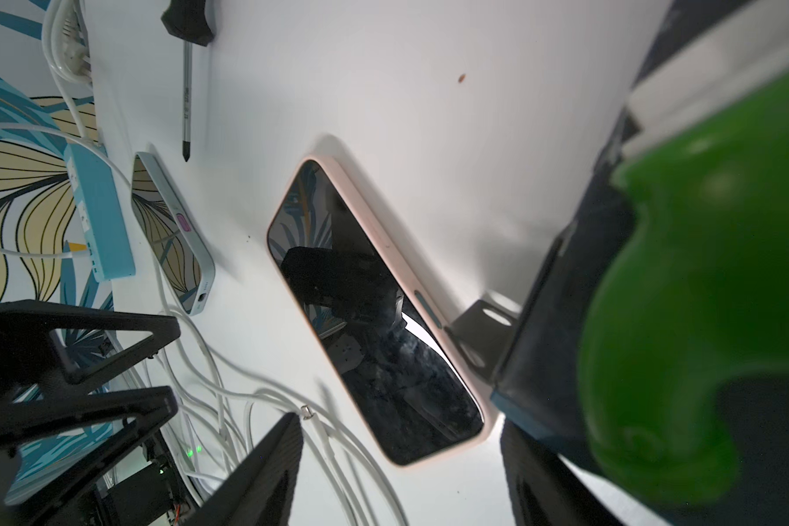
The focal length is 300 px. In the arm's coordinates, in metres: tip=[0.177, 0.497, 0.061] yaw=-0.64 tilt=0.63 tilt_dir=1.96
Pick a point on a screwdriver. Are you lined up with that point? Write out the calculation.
Screwdriver: pixel (195, 31)
Spot straight below the gripper: (448, 374)
Error right in the image ≈ -0.170 m
Error up in the image ≈ 0.165 m
Image right, in the arm's axes = (cos(yaw), sin(yaw)) = (cos(-0.64), sin(-0.64)) = (0.802, -0.597)
Image up, in the arm's axes = (-sin(yaw), cos(yaw)) = (0.597, 0.802)
Move = error right · image right + error up · image up = -0.170 · (0.802, -0.597) + 0.165 · (0.597, 0.802) = (-0.038, 0.234) m
Target = tip + move = (0.177, 0.497) + (-0.038, 0.234) = (0.139, 0.731) m
Length of the move = √((-0.038)² + 0.234²) = 0.237 m
Lined up (within 0.02 m)? 0.237 ≥ 0.02, so no
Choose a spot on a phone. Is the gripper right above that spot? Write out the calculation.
Phone: pixel (183, 256)
Spot straight below the gripper: (448, 374)
Error right in the image ≈ -0.256 m
Error up in the image ≈ 0.025 m
Image right, in the arm's axes = (cos(yaw), sin(yaw)) = (cos(-0.64), sin(-0.64)) = (0.802, -0.597)
Image up, in the arm's axes = (-sin(yaw), cos(yaw)) = (0.597, 0.802)
Move = error right · image right + error up · image up = -0.256 · (0.802, -0.597) + 0.025 · (0.597, 0.802) = (-0.190, 0.173) m
Target = tip + move = (0.177, 0.497) + (-0.190, 0.173) = (-0.013, 0.670) m
Length of the move = √((-0.190)² + 0.173²) = 0.257 m
Lined up (within 0.02 m)? 0.257 ≥ 0.02, so no
